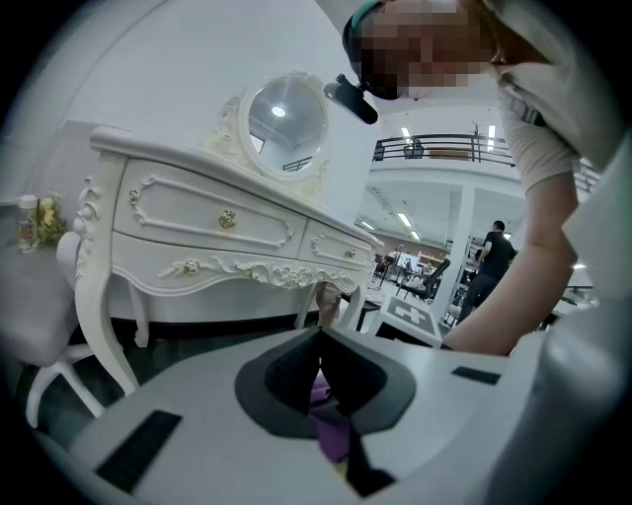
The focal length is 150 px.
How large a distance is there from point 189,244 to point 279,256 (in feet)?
0.672

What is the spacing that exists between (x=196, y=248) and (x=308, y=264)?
0.950 feet

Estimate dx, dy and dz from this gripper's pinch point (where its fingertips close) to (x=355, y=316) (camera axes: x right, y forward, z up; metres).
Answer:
(0.203, 0.620, -0.279)

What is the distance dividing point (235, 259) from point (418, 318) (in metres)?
0.314

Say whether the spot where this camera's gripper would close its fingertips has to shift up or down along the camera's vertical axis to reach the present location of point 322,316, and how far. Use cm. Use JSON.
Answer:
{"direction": "down", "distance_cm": 36.0}

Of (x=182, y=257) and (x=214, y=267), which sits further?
(x=214, y=267)

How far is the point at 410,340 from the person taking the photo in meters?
0.105

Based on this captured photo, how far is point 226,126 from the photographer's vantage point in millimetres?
448

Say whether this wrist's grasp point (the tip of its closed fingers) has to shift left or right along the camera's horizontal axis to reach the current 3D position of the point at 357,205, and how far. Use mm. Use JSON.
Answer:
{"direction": "right", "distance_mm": 343}

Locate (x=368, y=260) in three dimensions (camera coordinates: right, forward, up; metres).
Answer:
(0.237, 0.641, -0.036)

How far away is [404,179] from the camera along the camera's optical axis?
8.451 feet

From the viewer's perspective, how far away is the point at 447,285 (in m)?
1.796

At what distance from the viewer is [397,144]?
2803 millimetres

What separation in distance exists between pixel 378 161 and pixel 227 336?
3948mm

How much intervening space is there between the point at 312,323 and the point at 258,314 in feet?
1.517

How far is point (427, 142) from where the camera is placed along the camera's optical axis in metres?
2.338

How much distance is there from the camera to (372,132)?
108.5 centimetres

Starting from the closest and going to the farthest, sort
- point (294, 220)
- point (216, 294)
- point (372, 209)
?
1. point (294, 220)
2. point (216, 294)
3. point (372, 209)

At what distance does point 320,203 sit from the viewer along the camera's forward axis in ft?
2.915

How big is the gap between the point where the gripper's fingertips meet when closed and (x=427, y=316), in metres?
0.118

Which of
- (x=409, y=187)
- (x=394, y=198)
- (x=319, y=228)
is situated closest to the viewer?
(x=319, y=228)

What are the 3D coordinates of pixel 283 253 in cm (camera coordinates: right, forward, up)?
(-8.1, 37.4, -0.3)

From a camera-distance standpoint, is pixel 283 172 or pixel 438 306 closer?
pixel 283 172

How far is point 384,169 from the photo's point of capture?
2886mm

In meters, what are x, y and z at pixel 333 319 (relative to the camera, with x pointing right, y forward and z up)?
(0.111, 0.886, -0.418)

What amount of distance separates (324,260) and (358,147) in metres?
1.053
